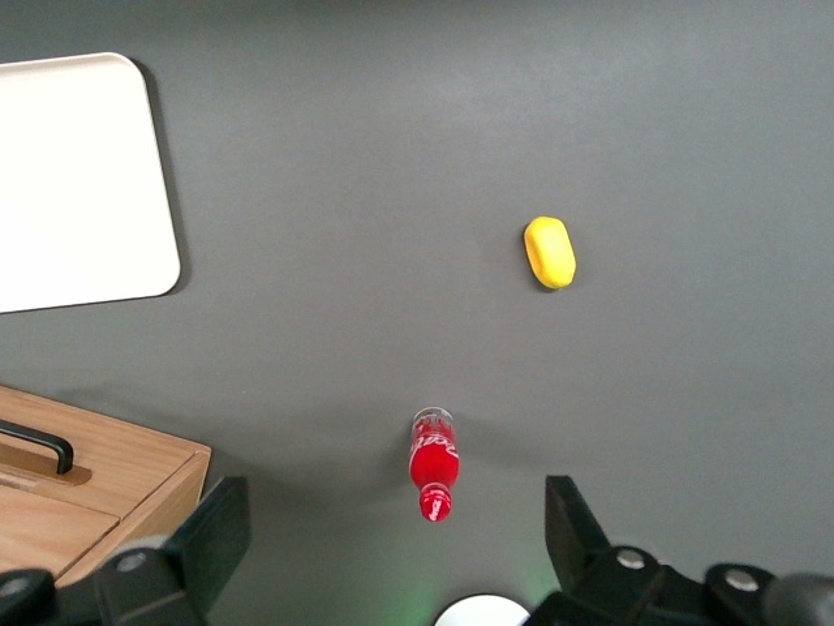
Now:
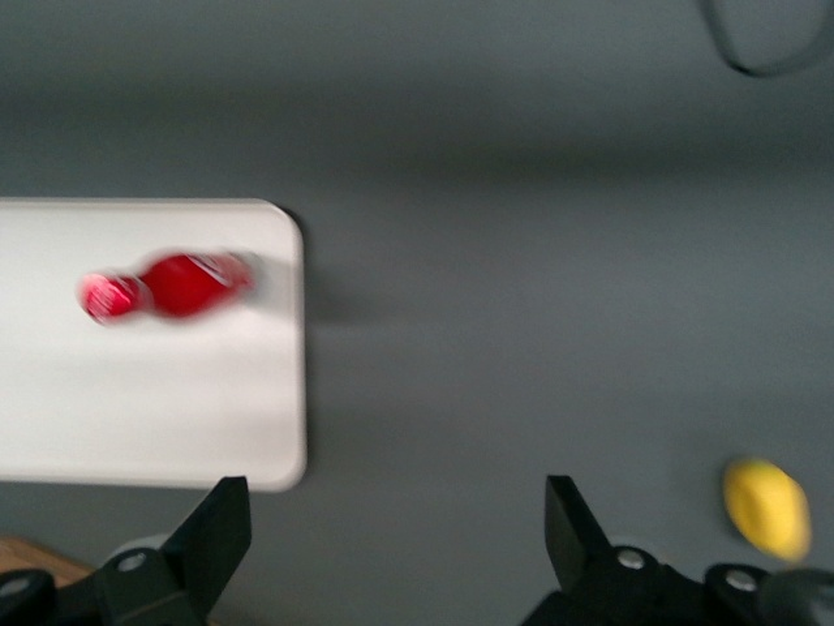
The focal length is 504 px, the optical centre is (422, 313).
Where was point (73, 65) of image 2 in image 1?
out of view
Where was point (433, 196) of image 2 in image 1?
[256, 39]
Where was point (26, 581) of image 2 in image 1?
on the gripper
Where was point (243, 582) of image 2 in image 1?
[153, 388]
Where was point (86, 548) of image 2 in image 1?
[20, 375]
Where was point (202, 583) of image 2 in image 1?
on the gripper
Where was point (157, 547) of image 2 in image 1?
on the gripper
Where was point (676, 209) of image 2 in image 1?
[457, 26]
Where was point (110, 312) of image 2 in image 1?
out of view
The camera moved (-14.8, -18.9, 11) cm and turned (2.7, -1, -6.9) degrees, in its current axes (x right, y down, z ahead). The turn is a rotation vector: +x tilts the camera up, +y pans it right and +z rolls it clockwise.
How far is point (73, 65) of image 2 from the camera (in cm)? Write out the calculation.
Same point in image 1: out of view, so can't triangulate
Depth by eye ≈ 45.0 cm
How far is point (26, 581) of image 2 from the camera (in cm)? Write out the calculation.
Same point in image 1: it moves with the camera, so can't triangulate
Depth by eye ≈ 9.2 cm
